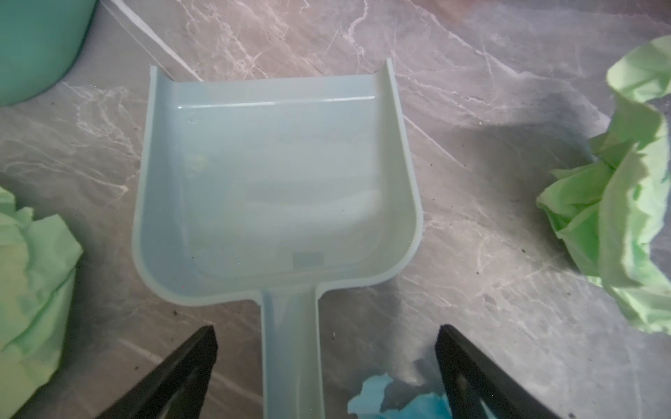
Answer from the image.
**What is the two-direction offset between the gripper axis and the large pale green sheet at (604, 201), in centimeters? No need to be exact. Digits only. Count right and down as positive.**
11, -5

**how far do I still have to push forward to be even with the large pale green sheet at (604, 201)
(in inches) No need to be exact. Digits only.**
1

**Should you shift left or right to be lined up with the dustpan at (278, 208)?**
left

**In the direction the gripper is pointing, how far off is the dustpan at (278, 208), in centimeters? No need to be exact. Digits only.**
5

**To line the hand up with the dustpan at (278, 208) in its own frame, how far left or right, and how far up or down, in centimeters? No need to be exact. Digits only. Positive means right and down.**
-2, -3

